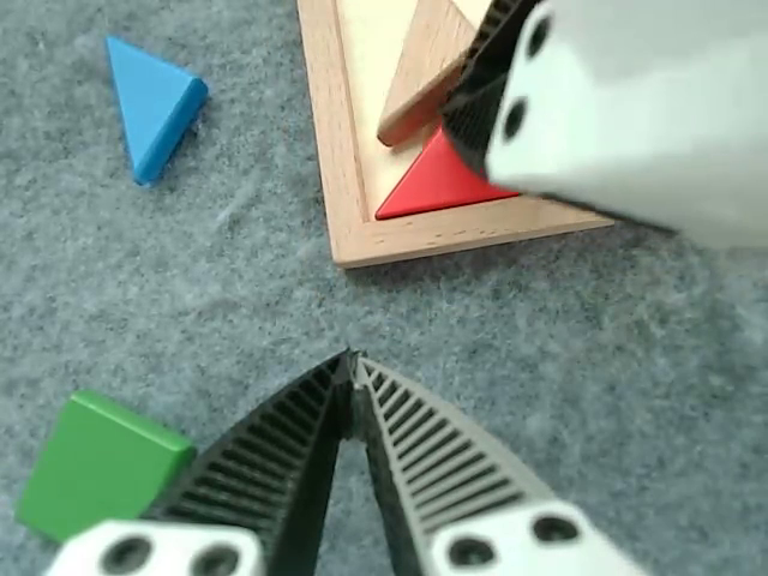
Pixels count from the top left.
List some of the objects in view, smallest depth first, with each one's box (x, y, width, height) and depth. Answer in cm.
green wooden block: [16, 391, 181, 150]; 13.3 cm
natural wood block: [378, 0, 97, 146]; 13.3 cm
red triangle block: [376, 128, 142, 92]; 13.4 cm
blue triangle block: [107, 36, 101, 149]; 15.0 cm
wooden tray: [298, 0, 313, 268]; 15.0 cm

